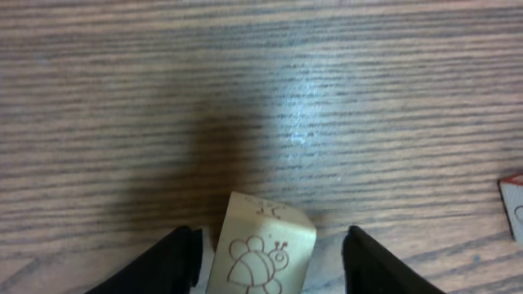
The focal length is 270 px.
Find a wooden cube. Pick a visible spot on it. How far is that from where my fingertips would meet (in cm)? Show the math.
Where the fingertips would meet: at (259, 241), depth: about 9.5 cm
Wooden cube: at (267, 236), depth: about 8.4 cm
Forward = object depth - fingertip depth = 8.4 - 9.5 = -1.1 cm
Right of the fingertips: about 0.3 cm
Down from the fingertips: about -0.6 cm
Distance = sqrt(forward^2 + right^2 + down^2) = sqrt((-1.1)^2 + 0.3^2 + (-0.6)^2) = 1.3 cm
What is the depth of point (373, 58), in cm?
11.5
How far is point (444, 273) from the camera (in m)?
0.121
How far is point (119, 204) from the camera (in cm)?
11.3
